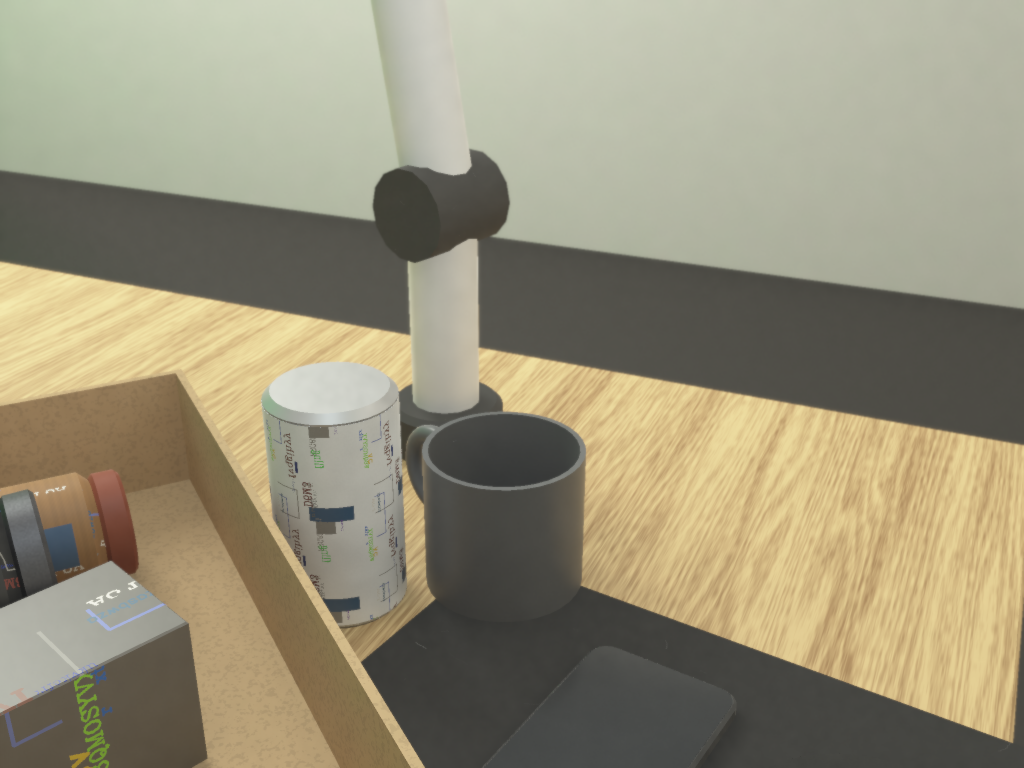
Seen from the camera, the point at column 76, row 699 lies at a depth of 451 mm.
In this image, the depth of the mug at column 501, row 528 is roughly 579 mm.
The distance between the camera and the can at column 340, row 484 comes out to 558 mm.
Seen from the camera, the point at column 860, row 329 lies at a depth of 2587 mm.
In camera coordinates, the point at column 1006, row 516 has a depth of 696 mm.
